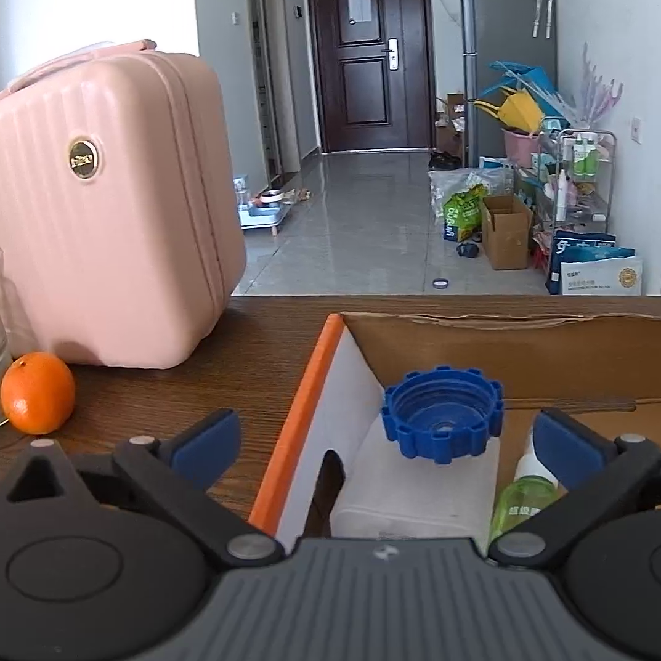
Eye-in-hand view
The true width of the blue cap is 52mm.
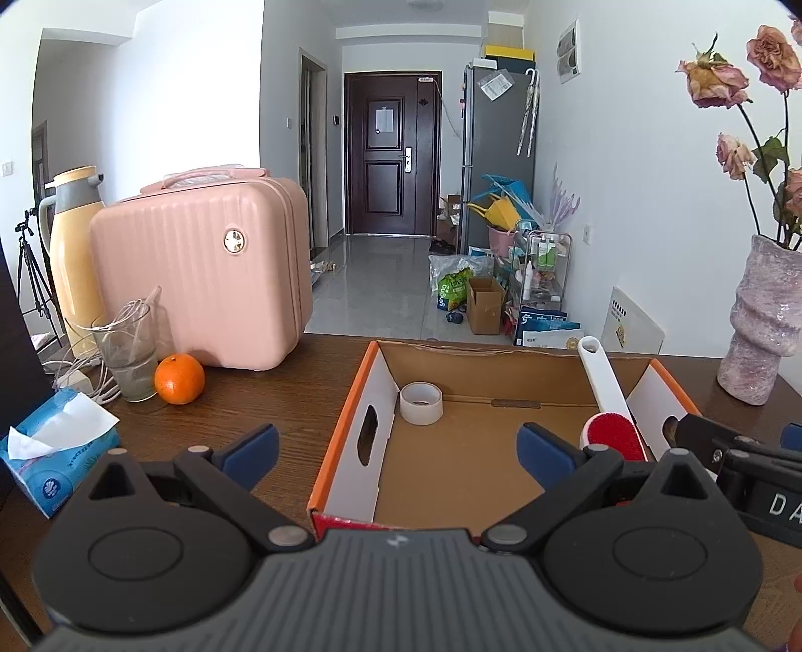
The true width of the cardboard box at (485,295) is 221mm.
